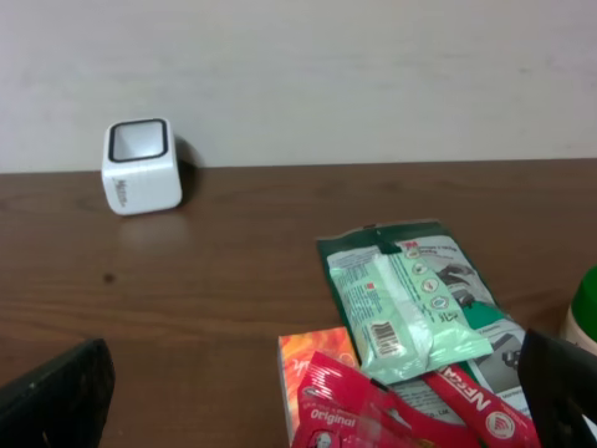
Q: Distance-wise, which is closer to the fingertips: the packet seen at (355, 415) or the pale green wipes pack?
Options: the packet | the pale green wipes pack
A: the packet
